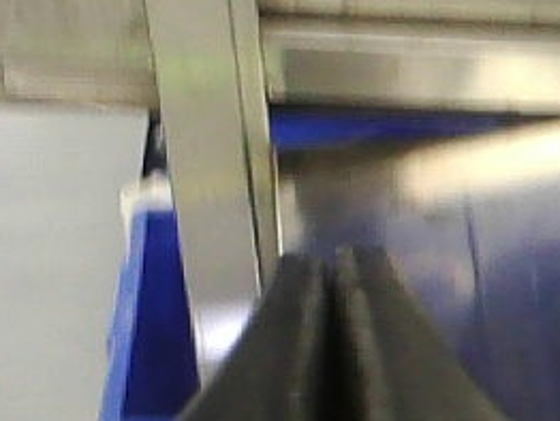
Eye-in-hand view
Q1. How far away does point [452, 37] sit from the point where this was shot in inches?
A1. Roughly 25.4 inches.

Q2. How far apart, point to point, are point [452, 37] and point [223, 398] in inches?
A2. The distance is about 22.8 inches.

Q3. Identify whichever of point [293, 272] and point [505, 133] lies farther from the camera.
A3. It would be point [505, 133].

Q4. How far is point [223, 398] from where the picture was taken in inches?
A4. Around 3.5 inches.

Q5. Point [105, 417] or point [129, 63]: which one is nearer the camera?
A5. Pretty sure it's point [129, 63].

